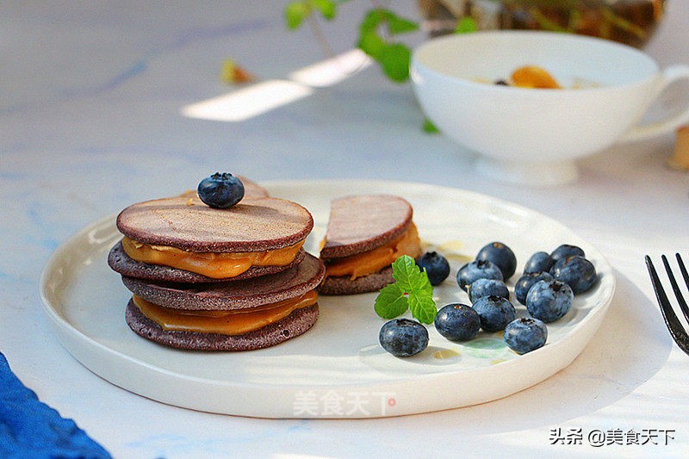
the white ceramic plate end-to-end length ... 19.3 cm
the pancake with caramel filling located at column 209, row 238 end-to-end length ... 7.0 cm
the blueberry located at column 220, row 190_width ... 1.7 cm
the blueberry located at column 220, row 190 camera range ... 49.2 cm
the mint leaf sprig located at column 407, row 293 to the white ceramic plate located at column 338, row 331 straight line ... 3.0 cm
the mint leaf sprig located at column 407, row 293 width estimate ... 2.3 cm
